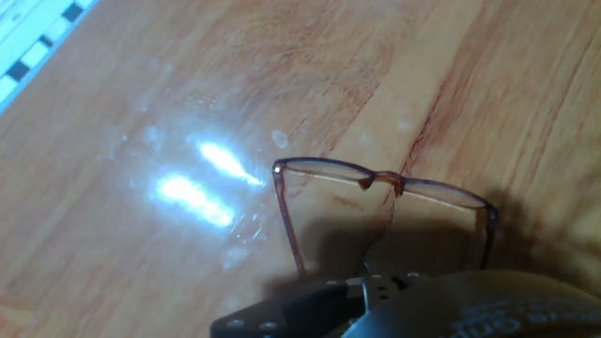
Prompt: depth of the surface at column 462, row 61
Response: 276 millimeters.

Prompt: If I'm looking through this camera, how far away is the surface at column 7, row 299?
Response: 237 millimeters.

Prompt: Is the gap between the camera and the surface at column 244, row 214 smaller than 200 millimeters? Return a boolean.
Response: False

Prompt: does the surface at column 469, row 103 sit further than 500 millimeters away from the lens
Return a boolean.
Response: False

Prompt: What's the camera depth reading for the surface at column 76, row 77?
Response: 250 millimeters.

Prompt: the depth at the surface at column 452, row 111?
Response: 272 millimeters.

